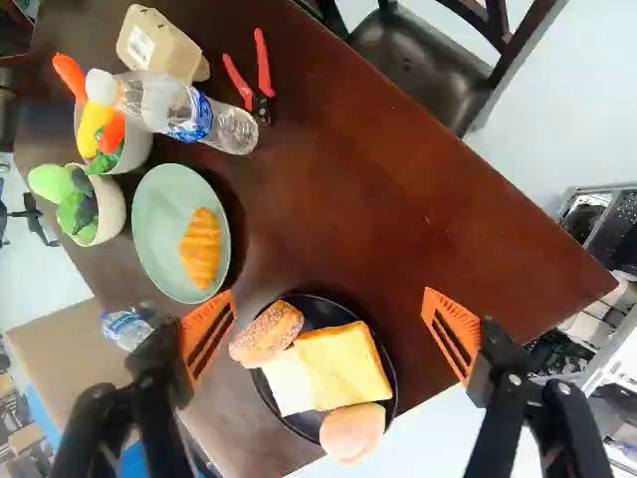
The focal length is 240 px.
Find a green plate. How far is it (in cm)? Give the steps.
Pixel: (159, 273)
Opposite edges: (170, 164), (191, 303)
Size in the image = √((191 − 170)² + (303 − 164)²) = 141 px
Real size ≈ 25.4 cm
Depth = focal length × real size / size in the image = 240 × 25.4 / 141 = 43.2 cm
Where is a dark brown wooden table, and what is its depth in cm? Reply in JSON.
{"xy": [329, 179], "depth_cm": 32.3}
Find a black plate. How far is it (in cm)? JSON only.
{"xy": [389, 406], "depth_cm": 32.5}
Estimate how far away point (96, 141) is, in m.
0.404
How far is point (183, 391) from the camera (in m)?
0.117
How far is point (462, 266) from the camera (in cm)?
27.7
